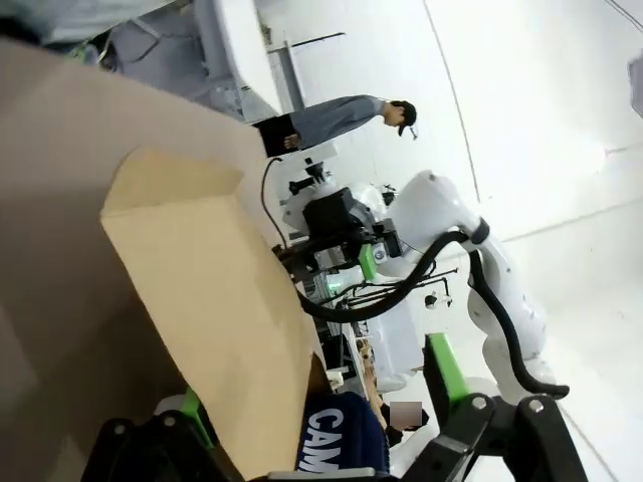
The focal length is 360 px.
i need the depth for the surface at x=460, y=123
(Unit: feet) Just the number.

12.0

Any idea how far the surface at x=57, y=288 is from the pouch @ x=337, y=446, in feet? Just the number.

0.9

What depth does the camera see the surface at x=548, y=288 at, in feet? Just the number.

12.9

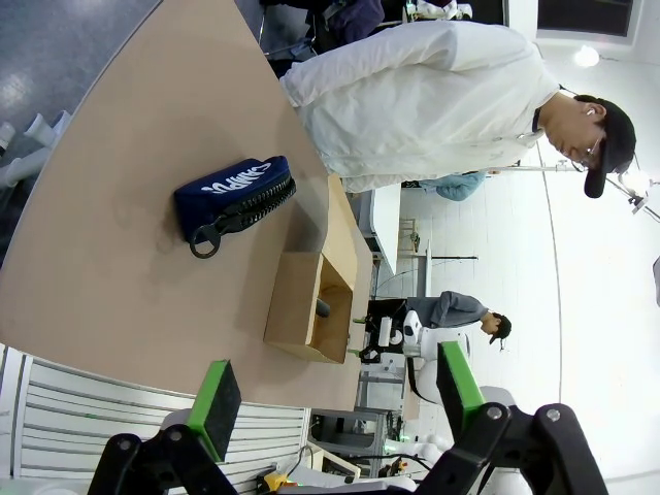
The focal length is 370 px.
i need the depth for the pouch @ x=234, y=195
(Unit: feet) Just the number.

1.4

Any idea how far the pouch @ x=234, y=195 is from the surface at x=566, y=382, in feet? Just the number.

14.6

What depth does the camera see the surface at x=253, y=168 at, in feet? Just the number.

1.7

